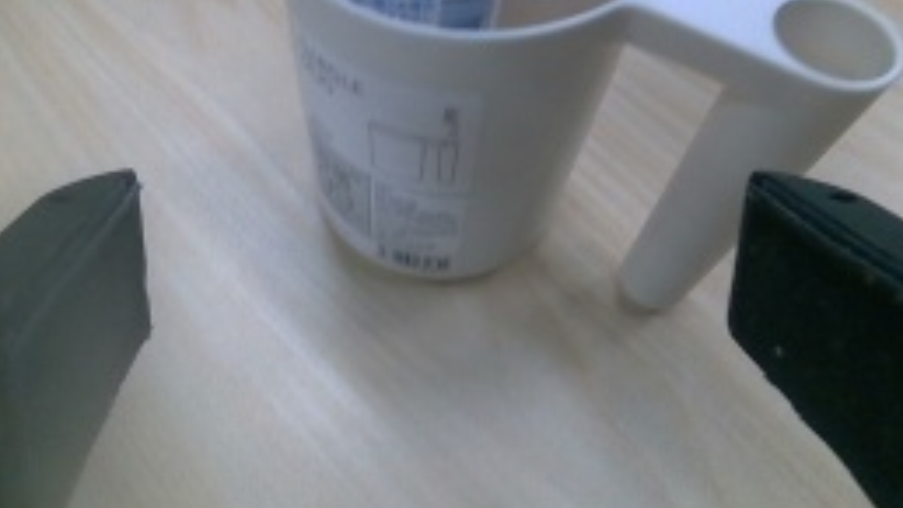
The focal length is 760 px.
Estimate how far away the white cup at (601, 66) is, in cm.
14.3
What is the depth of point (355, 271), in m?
0.21
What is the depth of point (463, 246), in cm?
18.5
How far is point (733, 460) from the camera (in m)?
0.18
